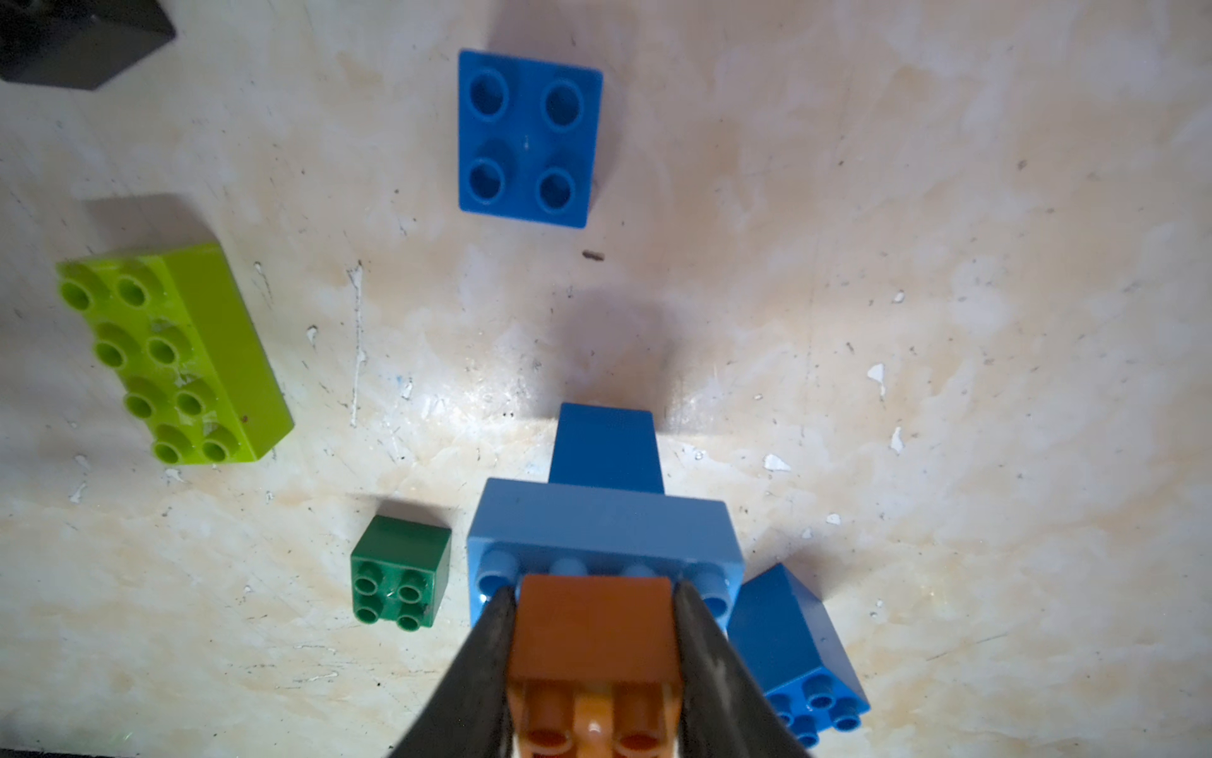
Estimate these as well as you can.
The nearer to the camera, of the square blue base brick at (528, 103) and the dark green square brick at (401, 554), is the square blue base brick.
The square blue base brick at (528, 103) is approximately 31 millimeters in width.
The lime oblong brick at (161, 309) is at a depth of 118 millimeters.
